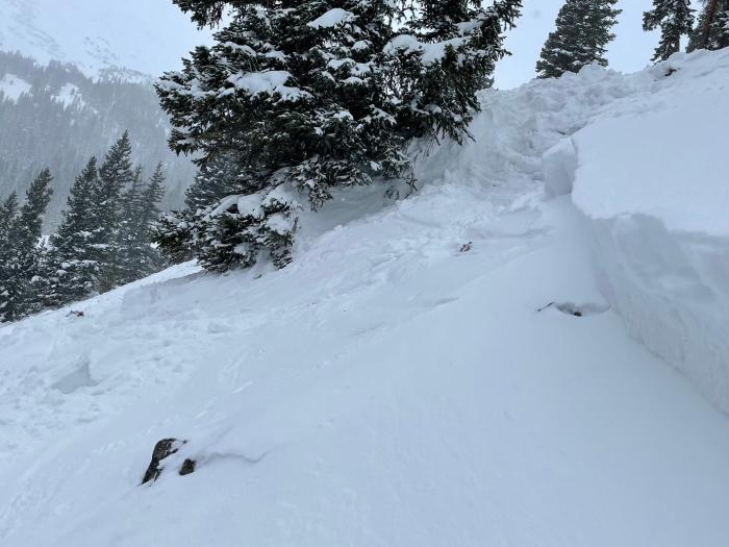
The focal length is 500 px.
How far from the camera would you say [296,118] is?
9010 mm

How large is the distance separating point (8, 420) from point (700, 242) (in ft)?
23.8

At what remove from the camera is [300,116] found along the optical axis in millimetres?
8934

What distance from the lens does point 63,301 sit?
31.4 metres

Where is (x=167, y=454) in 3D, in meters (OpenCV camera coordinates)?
(-1.73, 1.59, 4.58)

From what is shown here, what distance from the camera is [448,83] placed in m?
10.0

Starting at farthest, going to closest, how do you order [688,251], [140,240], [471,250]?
1. [140,240]
2. [471,250]
3. [688,251]

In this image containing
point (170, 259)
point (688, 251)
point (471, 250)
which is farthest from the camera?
point (170, 259)

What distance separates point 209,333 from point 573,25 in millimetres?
26188

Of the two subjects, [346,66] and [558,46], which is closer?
[346,66]

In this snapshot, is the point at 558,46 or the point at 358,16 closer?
the point at 358,16

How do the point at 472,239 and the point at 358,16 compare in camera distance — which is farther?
the point at 358,16

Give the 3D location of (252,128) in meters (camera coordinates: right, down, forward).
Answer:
(-2.29, -3.01, 10.29)

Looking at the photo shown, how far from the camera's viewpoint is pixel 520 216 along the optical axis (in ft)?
27.3

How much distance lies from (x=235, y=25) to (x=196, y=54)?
1353 millimetres

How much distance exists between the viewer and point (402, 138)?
1162 centimetres

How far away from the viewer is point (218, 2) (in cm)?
1143

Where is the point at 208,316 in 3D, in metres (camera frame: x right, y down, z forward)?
(-2.52, 0.68, 8.30)

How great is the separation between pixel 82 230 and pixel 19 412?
30.0 meters

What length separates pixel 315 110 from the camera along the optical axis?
9.35 m

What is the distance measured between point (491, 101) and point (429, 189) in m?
4.57

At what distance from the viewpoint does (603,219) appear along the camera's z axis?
414 cm

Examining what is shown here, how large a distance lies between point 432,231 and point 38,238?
3555cm
